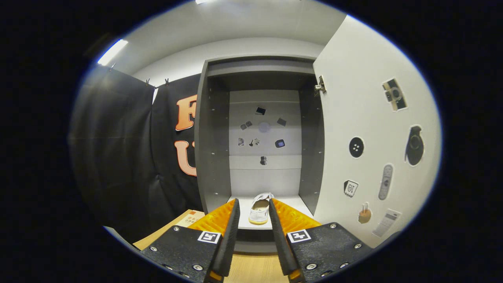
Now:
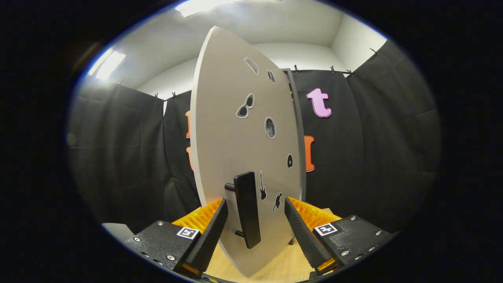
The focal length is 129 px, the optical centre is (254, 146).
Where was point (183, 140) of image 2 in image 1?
[172, 133]
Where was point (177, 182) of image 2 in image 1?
[163, 180]
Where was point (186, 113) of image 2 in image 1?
[178, 102]
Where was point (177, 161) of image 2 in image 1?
[163, 156]
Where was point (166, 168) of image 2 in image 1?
[151, 164]
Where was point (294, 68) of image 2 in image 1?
hidden
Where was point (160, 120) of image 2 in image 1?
[148, 108]
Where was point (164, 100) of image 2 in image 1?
[155, 87]
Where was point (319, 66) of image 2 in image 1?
hidden
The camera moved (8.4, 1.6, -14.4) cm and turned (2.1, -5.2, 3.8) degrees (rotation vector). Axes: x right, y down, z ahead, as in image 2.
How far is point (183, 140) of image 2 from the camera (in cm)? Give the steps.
In image 1: (172, 133)
Lens distortion: too large to triangulate
Estimated depth ≈ 112.0 cm
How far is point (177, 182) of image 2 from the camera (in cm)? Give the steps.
In image 1: (163, 180)
Lens distortion: too large to triangulate
Estimated depth ≈ 108.1 cm
